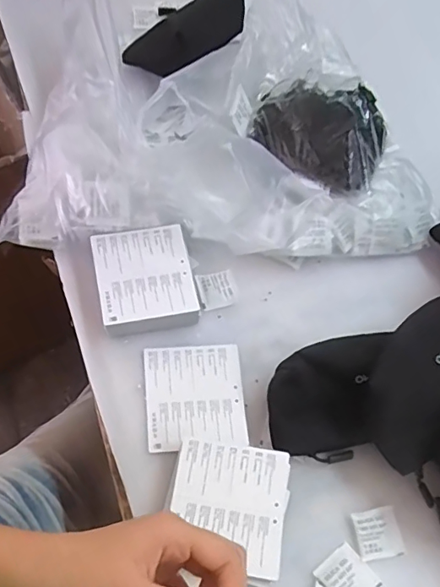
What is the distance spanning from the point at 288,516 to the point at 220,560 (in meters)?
0.15

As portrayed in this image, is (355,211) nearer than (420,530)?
No

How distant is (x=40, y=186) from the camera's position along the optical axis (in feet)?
1.68

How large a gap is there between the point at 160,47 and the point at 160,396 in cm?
41.3

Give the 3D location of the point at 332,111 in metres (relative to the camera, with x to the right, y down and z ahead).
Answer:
(0.114, -0.183, 0.548)

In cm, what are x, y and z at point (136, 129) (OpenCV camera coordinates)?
(-8.1, -15.3, 49.6)

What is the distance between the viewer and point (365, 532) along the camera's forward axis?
0.40 m

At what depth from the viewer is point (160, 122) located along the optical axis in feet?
1.95

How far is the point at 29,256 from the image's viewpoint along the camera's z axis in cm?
89.3

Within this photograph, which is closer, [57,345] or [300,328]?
[300,328]

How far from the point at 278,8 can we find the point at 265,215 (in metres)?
0.28

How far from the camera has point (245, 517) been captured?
373mm

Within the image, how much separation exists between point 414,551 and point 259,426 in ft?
0.54

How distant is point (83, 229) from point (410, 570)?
0.42m

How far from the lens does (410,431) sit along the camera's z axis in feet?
1.30

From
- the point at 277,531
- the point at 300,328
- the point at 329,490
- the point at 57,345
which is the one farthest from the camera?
the point at 57,345

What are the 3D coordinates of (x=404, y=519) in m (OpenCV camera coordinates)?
(0.158, 0.193, 0.408)

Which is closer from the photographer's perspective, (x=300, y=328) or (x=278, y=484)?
(x=278, y=484)

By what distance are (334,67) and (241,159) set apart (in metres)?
0.22

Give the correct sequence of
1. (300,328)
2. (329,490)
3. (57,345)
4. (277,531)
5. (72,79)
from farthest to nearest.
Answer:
(57,345), (72,79), (300,328), (329,490), (277,531)

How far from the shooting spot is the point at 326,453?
42.5 cm

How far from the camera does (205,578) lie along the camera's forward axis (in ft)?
0.94

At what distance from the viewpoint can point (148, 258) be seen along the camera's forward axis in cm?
49.4
